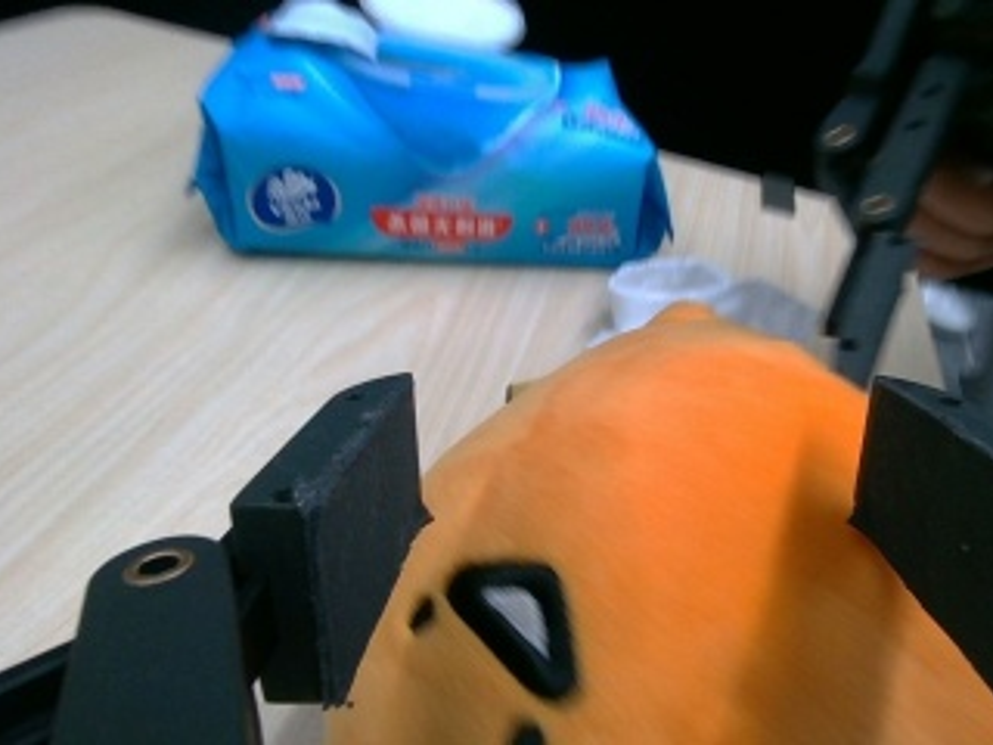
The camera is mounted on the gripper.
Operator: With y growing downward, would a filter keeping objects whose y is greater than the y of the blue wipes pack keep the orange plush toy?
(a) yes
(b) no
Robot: a
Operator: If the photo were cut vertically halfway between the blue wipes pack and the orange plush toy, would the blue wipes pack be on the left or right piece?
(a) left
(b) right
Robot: a
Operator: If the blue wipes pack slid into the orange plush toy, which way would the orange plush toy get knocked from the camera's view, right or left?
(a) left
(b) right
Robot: b
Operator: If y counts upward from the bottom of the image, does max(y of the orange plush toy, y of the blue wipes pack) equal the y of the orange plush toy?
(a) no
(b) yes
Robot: a
